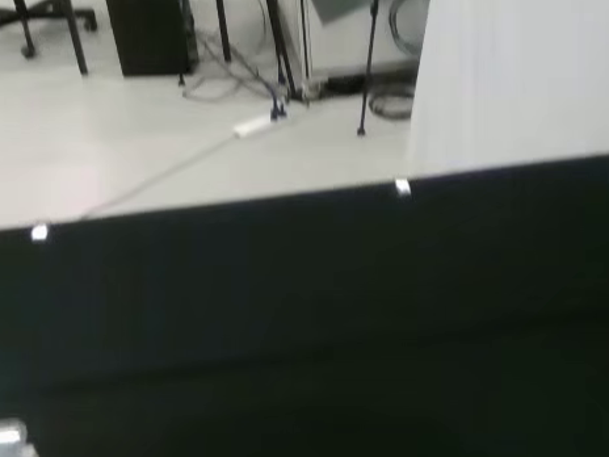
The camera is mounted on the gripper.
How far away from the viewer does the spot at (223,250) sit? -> 40.2 inches
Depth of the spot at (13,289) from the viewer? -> 38.6 inches
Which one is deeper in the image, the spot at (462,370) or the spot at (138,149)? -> the spot at (138,149)
